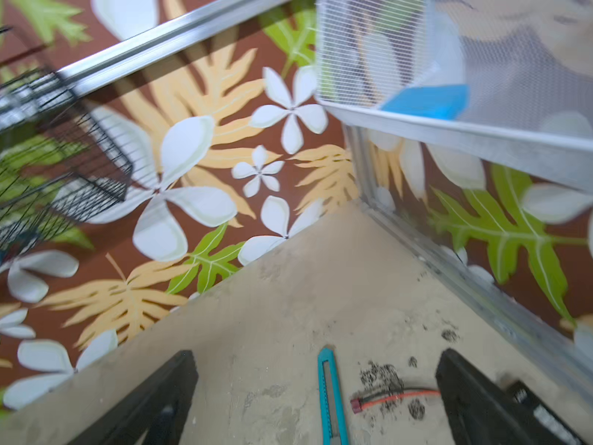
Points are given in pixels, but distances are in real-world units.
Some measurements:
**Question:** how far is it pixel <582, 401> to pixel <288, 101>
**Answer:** 535 millimetres

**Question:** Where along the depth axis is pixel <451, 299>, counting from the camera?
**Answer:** 347 millimetres

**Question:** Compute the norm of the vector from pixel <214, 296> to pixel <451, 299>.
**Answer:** 440 millimetres

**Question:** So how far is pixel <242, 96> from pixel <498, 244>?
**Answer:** 447 millimetres

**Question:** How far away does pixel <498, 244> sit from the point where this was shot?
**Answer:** 328 millimetres

